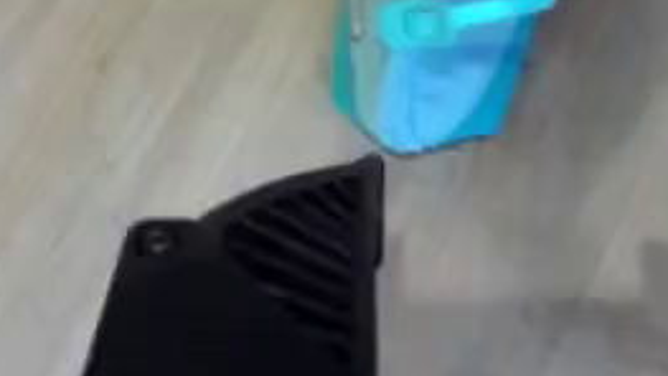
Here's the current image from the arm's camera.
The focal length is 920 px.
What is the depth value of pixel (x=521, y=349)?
37.9cm

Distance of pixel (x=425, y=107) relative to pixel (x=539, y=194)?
7.1cm

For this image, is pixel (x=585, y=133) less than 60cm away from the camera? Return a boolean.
true

